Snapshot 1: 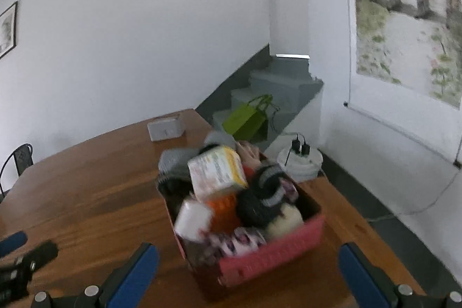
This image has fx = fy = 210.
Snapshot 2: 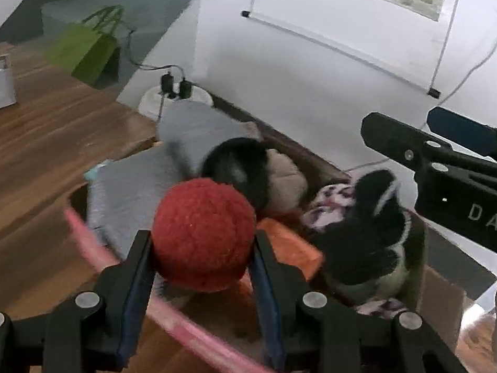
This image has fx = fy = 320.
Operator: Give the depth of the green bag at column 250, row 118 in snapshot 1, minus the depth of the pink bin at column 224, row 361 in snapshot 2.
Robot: 115.1 centimetres
